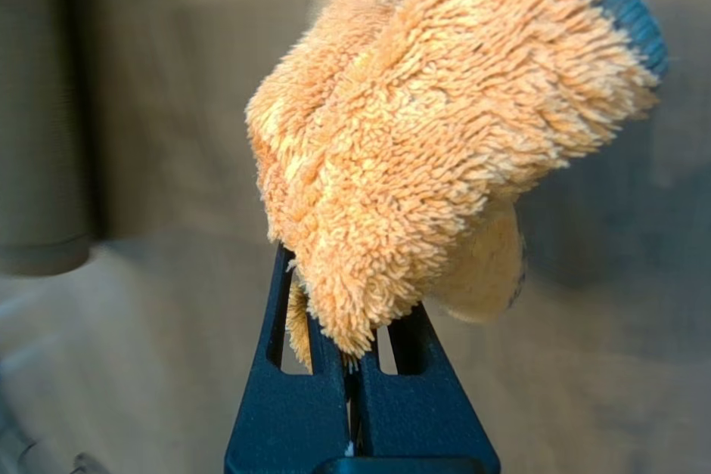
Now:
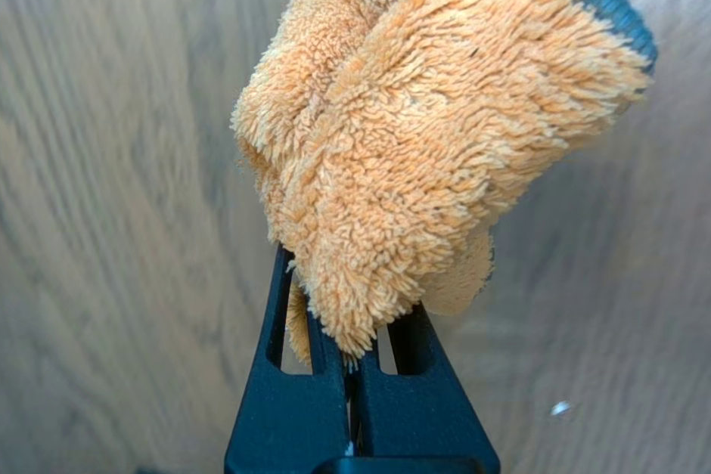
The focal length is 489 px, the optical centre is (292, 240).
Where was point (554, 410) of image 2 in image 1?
out of view
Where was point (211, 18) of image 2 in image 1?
out of view
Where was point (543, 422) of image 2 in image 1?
out of view
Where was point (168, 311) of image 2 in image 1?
[557, 366]
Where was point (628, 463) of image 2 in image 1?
out of view
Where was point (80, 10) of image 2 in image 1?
out of view
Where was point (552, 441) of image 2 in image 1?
out of view
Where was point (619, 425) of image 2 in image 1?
out of view
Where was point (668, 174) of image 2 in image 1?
out of view
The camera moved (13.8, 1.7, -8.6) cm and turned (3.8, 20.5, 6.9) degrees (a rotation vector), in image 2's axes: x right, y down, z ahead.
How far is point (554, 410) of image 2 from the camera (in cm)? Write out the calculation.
Match in image 1: out of view, so can't triangulate
Depth ≈ 29.3 cm
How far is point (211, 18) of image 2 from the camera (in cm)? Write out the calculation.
Match in image 1: out of view, so can't triangulate
Depth ≈ 25.1 cm
